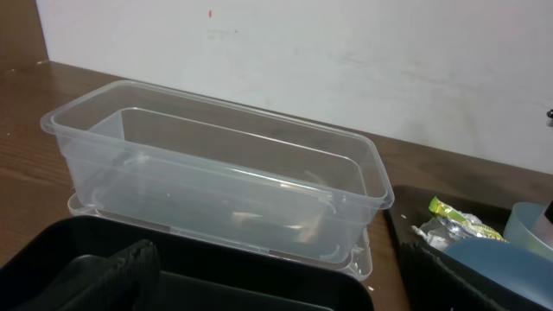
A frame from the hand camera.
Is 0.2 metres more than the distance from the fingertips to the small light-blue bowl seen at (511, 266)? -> no
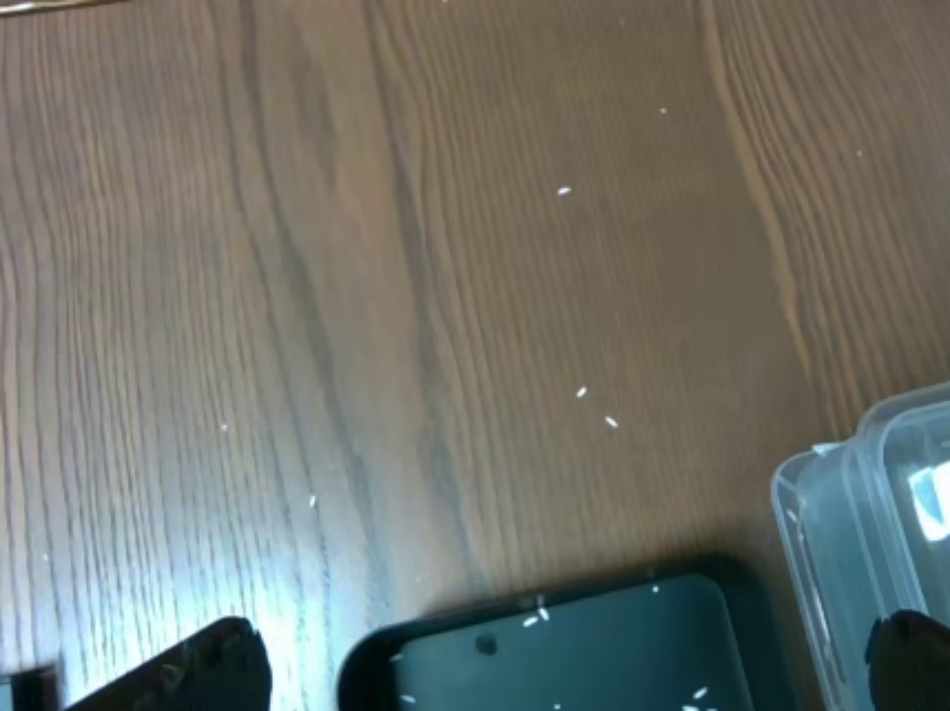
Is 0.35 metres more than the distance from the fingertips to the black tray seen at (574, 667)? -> yes
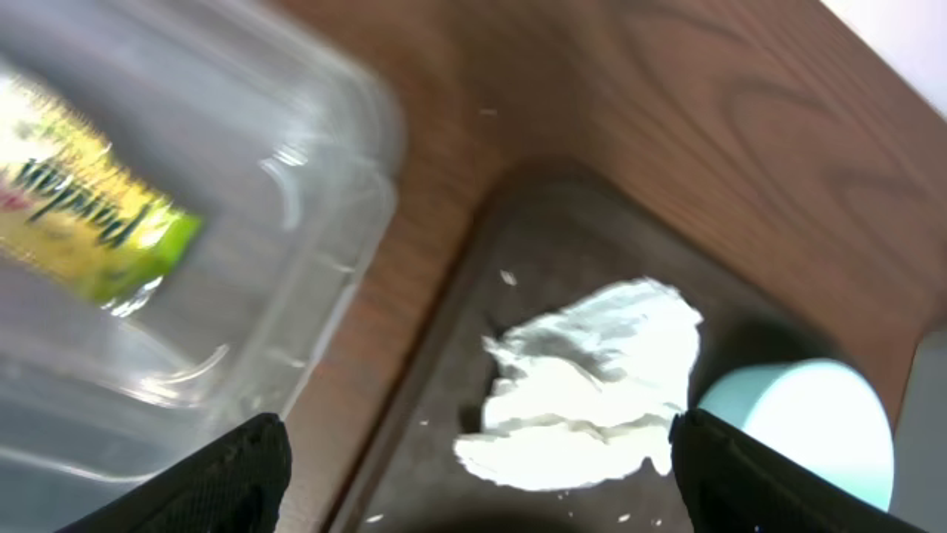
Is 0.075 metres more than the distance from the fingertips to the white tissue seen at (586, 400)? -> no
